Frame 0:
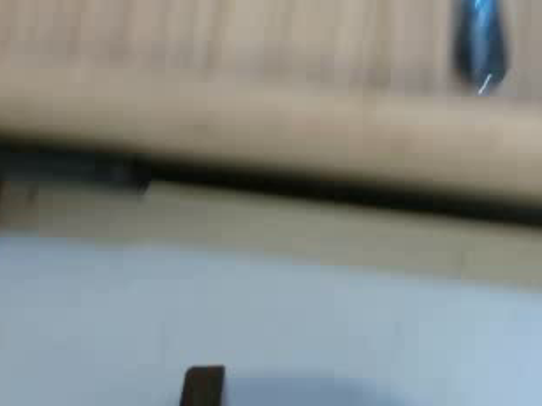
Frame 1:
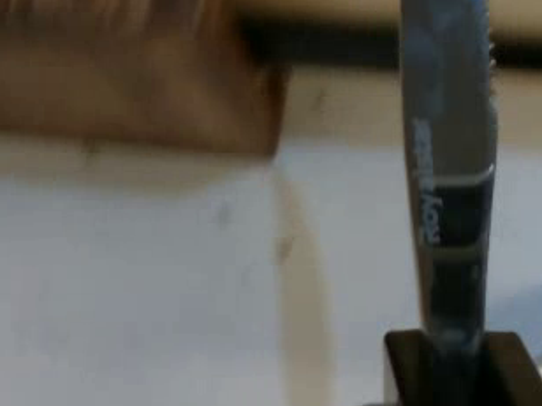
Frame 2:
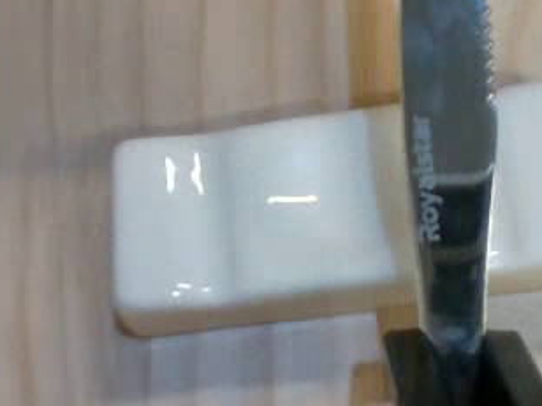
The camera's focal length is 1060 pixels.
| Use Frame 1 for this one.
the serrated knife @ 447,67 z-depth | 14.8 centimeters |
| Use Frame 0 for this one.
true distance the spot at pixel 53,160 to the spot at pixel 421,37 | 15.3 centimeters |
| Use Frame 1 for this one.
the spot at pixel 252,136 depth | 39.1 centimeters |
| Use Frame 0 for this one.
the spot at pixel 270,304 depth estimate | 40.7 centimeters |
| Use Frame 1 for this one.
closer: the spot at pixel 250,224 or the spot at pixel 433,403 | The spot at pixel 433,403 |
